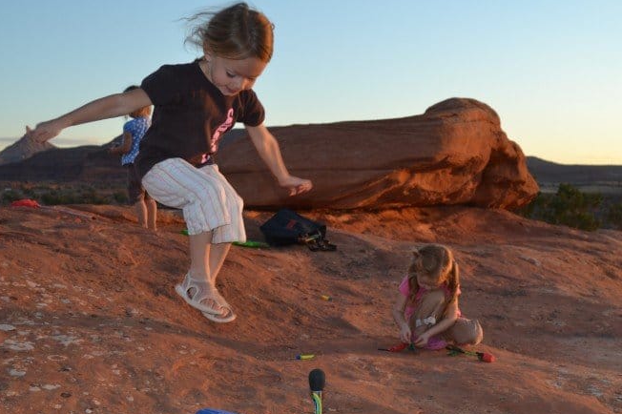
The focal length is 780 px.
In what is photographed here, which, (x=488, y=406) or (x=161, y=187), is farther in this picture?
(x=161, y=187)

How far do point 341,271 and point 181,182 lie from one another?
277cm

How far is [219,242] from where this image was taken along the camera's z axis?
15.4 ft

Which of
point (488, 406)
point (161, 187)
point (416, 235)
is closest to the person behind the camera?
point (488, 406)

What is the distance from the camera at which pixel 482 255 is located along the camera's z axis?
829cm

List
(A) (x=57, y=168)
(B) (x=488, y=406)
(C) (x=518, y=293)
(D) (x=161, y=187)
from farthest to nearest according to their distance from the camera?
(A) (x=57, y=168)
(C) (x=518, y=293)
(D) (x=161, y=187)
(B) (x=488, y=406)

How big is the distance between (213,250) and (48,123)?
4.04ft

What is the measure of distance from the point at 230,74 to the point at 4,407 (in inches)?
84.8

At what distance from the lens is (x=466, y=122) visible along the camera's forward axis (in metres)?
11.8

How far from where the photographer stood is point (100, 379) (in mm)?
3488

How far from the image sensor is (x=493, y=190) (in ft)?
42.3

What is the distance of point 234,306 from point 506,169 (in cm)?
871

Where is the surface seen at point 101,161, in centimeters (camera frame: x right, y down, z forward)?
(-1765, -379, 6748)

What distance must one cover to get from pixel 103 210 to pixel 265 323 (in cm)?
435

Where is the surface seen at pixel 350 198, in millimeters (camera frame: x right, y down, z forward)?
(549, -110, 10726)

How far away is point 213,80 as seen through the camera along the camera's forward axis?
460cm

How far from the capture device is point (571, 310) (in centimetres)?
673

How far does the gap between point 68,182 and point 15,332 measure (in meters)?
60.5

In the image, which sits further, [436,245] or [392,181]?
[392,181]

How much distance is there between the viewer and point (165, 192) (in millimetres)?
4636

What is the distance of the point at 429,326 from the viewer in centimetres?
497

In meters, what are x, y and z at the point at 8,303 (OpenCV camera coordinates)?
(-1.58, 0.51, 4.16)

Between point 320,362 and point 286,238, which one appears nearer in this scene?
point 320,362
